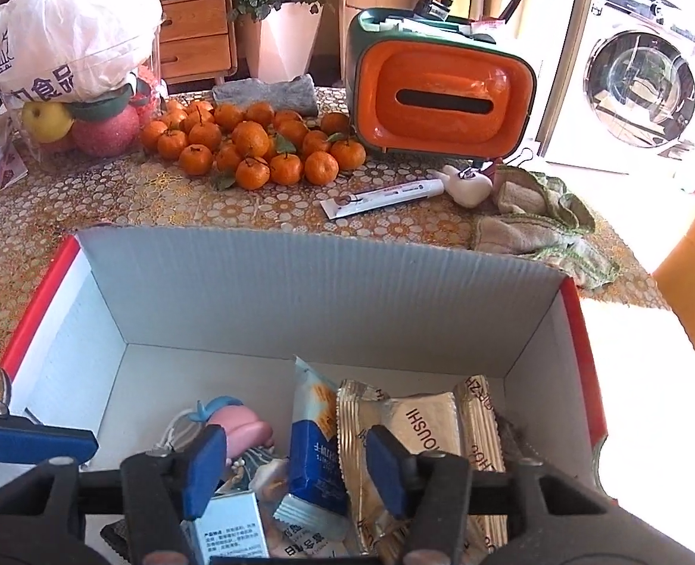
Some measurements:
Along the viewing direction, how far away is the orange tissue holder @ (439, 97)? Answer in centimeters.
41.5cm

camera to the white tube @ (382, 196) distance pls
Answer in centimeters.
41.0cm

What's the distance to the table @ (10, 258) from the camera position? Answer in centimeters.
35.0cm

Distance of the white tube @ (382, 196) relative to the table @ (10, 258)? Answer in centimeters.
37.4cm

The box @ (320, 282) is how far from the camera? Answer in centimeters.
24.1cm

